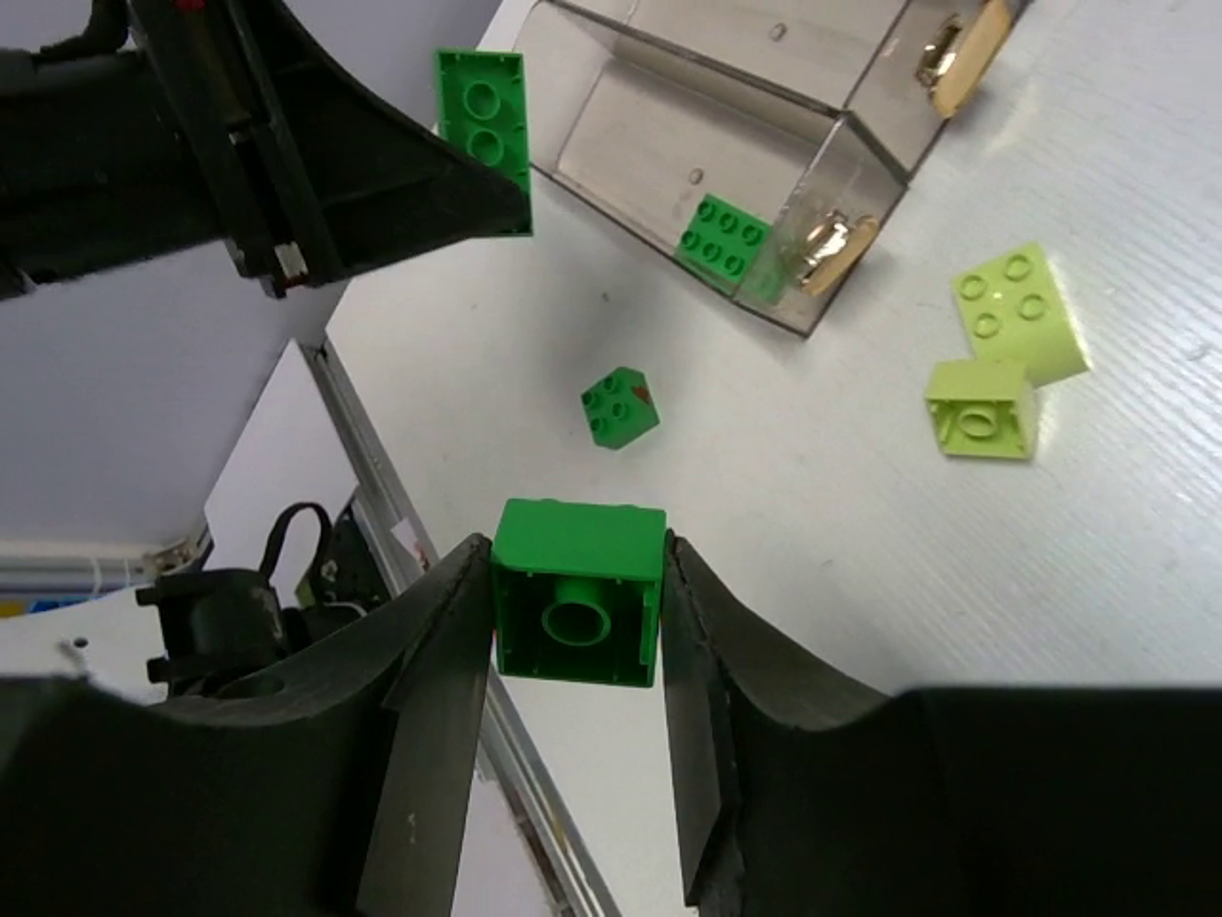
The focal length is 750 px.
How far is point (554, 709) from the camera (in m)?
0.42
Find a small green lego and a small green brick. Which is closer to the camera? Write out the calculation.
Small green lego: pixel (575, 564), depth ≈ 13.4 cm
Small green brick: pixel (621, 411), depth ≈ 38.9 cm
Depths: 13.4 < 38.9
Answer: small green lego
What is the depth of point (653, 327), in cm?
40.6
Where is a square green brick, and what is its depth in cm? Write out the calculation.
Pixel: (482, 85)
Edges: (440, 125), (525, 120)
Span in pixels = √((525 - 440)² + (125 - 120)²) = 85 px
Actual span ≈ 3.1 cm
Distance from the camera = focal length · actual span / span in pixels = 750 · 3.1 / 85 = 27.4 cm
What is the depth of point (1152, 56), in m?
0.27
